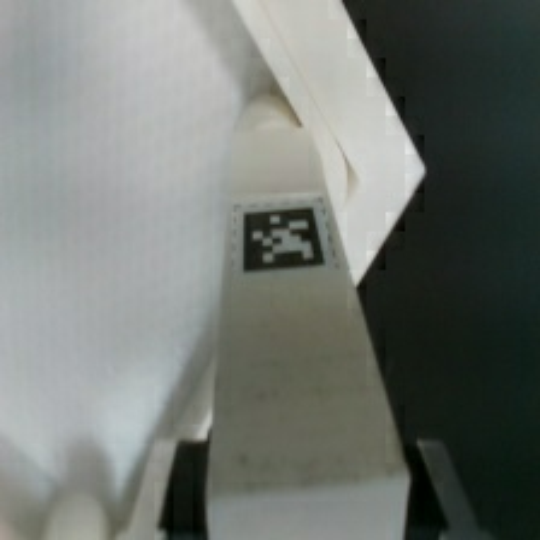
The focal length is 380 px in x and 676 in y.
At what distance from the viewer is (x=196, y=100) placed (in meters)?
0.169

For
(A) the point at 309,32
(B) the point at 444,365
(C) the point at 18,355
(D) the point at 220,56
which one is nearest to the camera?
(A) the point at 309,32

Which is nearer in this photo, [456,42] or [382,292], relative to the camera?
[456,42]

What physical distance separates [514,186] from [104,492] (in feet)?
0.791

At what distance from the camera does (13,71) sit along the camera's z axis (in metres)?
0.159

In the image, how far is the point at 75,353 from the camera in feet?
0.637

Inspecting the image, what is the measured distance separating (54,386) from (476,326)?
230mm

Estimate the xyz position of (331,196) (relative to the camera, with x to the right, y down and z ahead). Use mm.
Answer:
(24, -16, 160)

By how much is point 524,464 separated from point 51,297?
28.8cm

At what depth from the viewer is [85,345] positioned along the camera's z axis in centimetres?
19.4

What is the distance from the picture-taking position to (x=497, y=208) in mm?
200

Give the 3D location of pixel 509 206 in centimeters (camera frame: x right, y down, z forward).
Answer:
(12.4, -1.8, 20.0)

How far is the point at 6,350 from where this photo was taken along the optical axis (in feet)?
0.622

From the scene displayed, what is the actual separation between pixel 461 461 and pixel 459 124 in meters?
0.127

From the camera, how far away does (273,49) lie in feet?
0.466

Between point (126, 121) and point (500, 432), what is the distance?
24.0cm

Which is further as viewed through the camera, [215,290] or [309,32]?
[215,290]

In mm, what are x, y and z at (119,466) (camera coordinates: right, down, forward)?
(-86, 63, 214)

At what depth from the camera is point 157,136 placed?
0.172m

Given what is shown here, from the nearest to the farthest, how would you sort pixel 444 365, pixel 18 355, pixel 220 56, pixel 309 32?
pixel 309 32
pixel 220 56
pixel 18 355
pixel 444 365

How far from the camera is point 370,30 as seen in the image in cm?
17.1

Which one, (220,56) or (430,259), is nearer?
(220,56)
